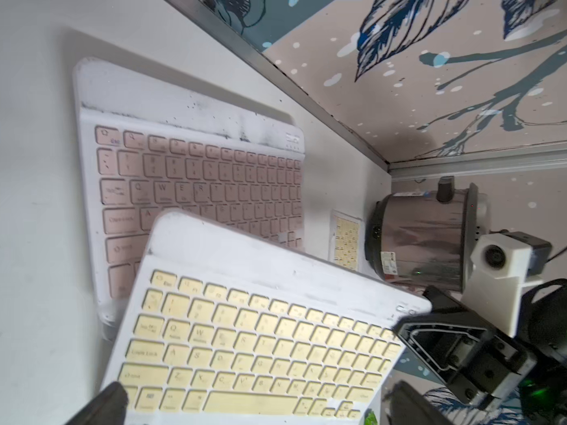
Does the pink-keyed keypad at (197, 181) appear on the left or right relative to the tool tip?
left

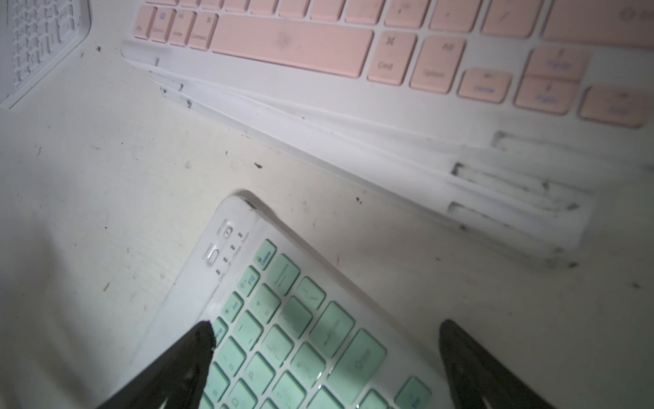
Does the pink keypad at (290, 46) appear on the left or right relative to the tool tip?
left

